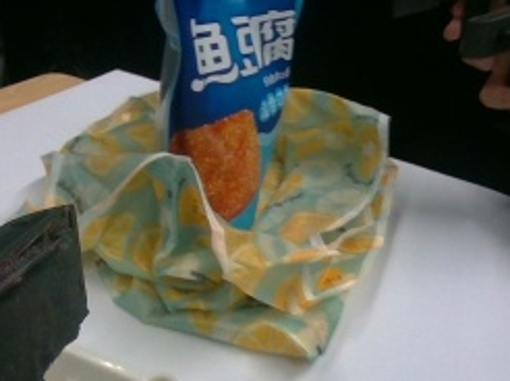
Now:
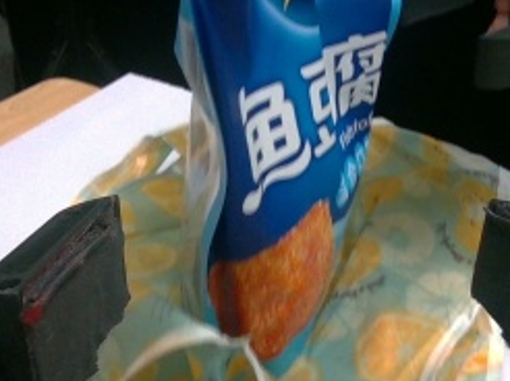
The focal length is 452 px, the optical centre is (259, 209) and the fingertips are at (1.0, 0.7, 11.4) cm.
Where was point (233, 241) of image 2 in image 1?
[186, 109]
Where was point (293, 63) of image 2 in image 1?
[226, 13]
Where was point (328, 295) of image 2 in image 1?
[262, 208]
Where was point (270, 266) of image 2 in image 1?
[210, 139]
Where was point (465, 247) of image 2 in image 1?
[362, 175]
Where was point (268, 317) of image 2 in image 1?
[212, 187]
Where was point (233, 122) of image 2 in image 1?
[188, 36]
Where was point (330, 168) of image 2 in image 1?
[253, 89]
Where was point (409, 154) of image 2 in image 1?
[323, 110]
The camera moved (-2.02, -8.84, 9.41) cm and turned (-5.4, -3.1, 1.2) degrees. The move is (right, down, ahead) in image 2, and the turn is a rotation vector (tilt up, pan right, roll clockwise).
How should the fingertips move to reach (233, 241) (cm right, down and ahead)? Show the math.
Match in image 1: (186, 109)
Lens distortion: small
Without the rotation = (186, 109) rotated by (5.4, 3.1, -1.2) degrees = (207, 65)
Parallax in y = 65 − 241 = -176 px
Pixels from centre = 65 − 209 = -144 px
Depth = (focal length × move down − pixels from centre × move ahead) / parallax = (452 × (-8.84) − (-144) × 9.41) / (-176) = (-3995.68 − (-1355.04)) / (-176) = -2640.64 / (-176) = 15.0 cm
Right of the camera = (x − centre x) × depth / focal length = (233 − 259) × 15.0 / 452 = -0.9 cm
Down from the camera = (y − centre y) × depth / focal length = (241 − 209) × 15.0 / 452 = 1.1 cm
From the fingertips = (right, down, depth) − fingertips = (-0.9, 1.1, 15.0) − (1.0, 0.7, 11.4) = (-1.9, 0.4, 3.6) cm
Would the fingertips close on that exact spot? no
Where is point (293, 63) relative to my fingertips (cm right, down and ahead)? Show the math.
Match in image 1: (226, 13)
Lens distortion: small
Without the rotation = (226, 13) rotated by (5.4, 3.1, -1.2) degrees = (245, -39)
Parallax in y = -39 − 63 = -102 px
Pixels from centre = -39 − 209 = -248 px
Depth = (focal length × move down − pixels from centre × move ahead) / parallax = (452 × (-8.84) − (-248) × 9.41) / (-102) = (-3995.68 − (-2333.68)) / (-102) = -1662 / (-102) = 16.3 cm
Right of the camera = (x − centre x) × depth / focal length = (293 − 259) × 16.3 / 452 = 1.2 cm
Down from the camera = (y − centre y) × depth / focal length = (63 − 209) × 16.3 / 452 = -5.3 cm
From the fingertips = (right, down, depth) − fingertips = (1.2, -5.3, 16.3) − (1.0, 0.7, 11.4) = (0.2, -6.0, 4.9) cm
Would the fingertips close on that exact spot? no
